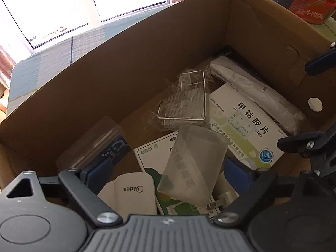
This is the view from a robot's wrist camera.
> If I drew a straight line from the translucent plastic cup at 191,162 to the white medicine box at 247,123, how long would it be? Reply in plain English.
About 3.7 inches.
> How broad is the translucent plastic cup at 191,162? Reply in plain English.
I'd say 2.1 inches.
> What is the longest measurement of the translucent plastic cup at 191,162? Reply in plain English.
I'd guess 3.0 inches.
